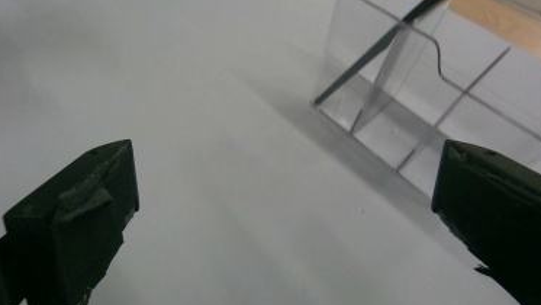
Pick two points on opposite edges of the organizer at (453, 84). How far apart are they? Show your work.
Actual size: about 12.4 cm
Edges: (330, 31), (538, 160)
Size in the image = sqrt((538 - 330)^2 + (160 - 31)^2) = 245 px
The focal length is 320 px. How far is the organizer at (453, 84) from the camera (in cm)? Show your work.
Depth = focal length * actual size / size in the image = 320 * 12.4 / 245 = 16.2 cm
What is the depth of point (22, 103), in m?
0.246
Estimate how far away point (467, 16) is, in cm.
36.1
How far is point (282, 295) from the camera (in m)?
0.178
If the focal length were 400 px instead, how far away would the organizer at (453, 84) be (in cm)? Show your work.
Depth = focal length * actual size / size in the image = 400 * 12.4 / 245 = 20.2 cm
